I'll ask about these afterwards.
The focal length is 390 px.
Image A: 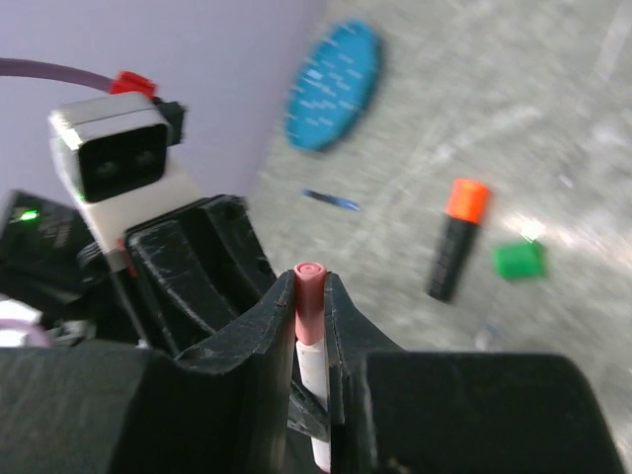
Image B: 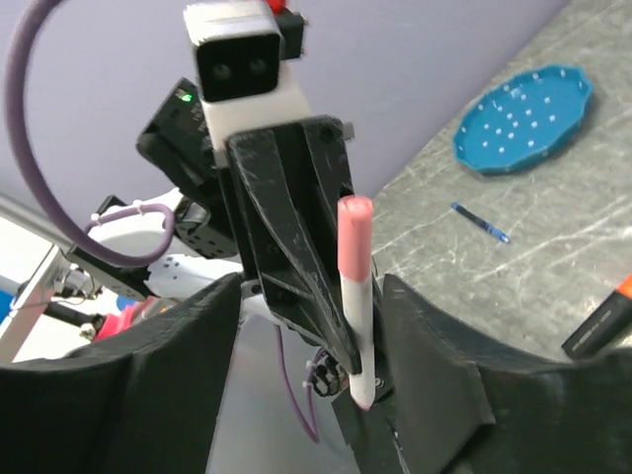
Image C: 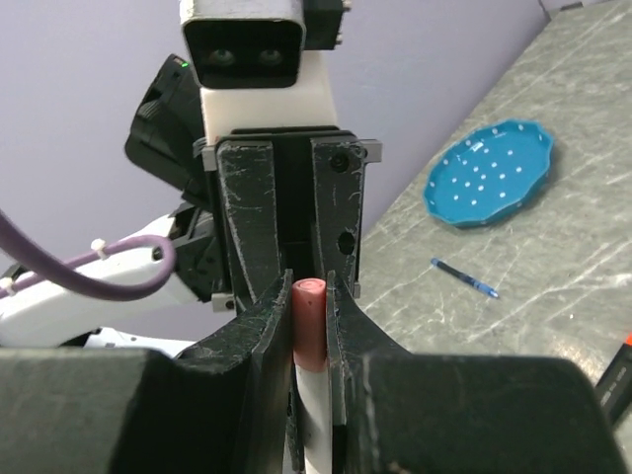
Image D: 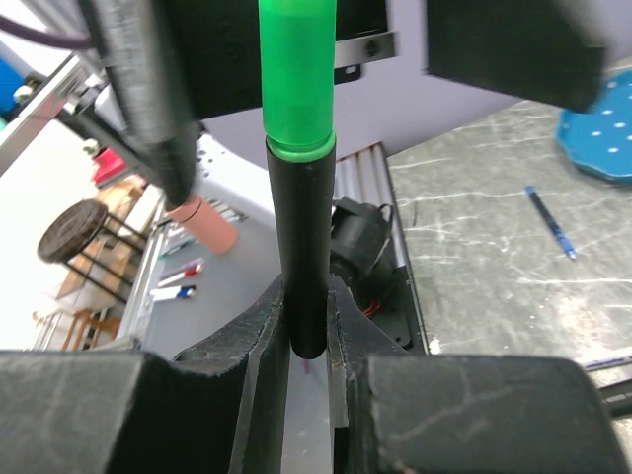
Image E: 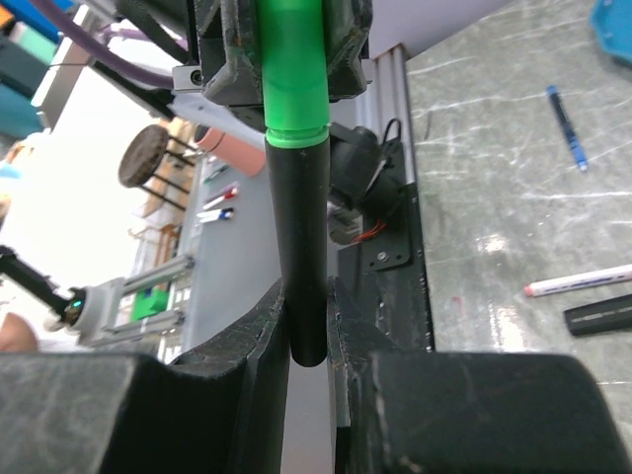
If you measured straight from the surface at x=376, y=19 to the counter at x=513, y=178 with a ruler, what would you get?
approximately 35.5 cm

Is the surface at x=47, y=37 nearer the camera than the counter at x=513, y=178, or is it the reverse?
the counter at x=513, y=178

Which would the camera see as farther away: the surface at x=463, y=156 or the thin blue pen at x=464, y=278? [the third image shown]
the surface at x=463, y=156

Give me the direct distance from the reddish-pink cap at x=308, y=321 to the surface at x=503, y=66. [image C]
approximately 81.1 cm

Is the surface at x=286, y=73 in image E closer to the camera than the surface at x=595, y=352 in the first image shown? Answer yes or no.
yes

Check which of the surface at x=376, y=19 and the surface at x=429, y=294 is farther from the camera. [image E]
the surface at x=376, y=19

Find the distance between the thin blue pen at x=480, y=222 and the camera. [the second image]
approximately 52.3 cm

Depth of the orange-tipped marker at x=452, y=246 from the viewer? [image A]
approximately 33.3 cm

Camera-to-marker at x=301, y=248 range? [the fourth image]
approximately 10.2 cm

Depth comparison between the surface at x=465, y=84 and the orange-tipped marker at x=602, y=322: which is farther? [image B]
the surface at x=465, y=84

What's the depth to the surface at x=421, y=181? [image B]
approximately 67.4 cm

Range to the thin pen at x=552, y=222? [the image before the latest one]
approximately 47.0 cm

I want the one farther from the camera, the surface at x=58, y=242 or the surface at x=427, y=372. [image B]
the surface at x=58, y=242

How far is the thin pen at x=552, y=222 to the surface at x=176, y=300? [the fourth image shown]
approximately 63.5 cm

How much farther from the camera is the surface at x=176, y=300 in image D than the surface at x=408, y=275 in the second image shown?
16.6 cm

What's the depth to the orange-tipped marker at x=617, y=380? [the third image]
approximately 32.4 cm

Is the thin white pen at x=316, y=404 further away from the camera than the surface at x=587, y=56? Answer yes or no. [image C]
no

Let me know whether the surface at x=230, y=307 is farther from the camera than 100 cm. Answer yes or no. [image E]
no

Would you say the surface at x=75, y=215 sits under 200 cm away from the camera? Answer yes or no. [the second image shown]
yes

